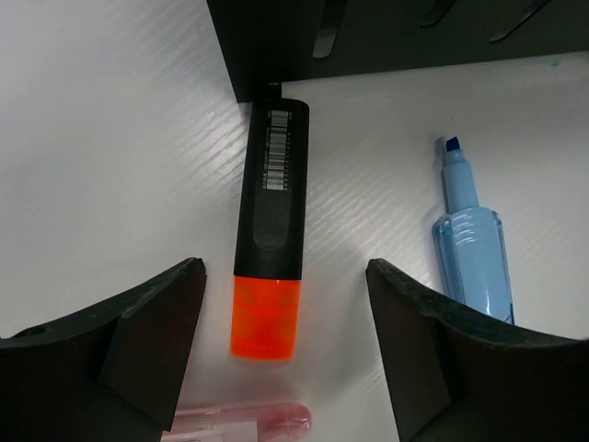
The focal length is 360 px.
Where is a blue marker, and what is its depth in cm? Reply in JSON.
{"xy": [471, 249], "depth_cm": 15.1}
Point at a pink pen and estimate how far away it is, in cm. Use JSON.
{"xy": [248, 421], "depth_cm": 15.3}
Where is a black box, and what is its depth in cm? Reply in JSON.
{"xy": [386, 37], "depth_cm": 11.4}
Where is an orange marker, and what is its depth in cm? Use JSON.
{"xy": [271, 238], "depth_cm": 13.9}
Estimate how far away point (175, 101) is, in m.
0.15
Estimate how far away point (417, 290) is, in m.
0.10
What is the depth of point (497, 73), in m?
0.16
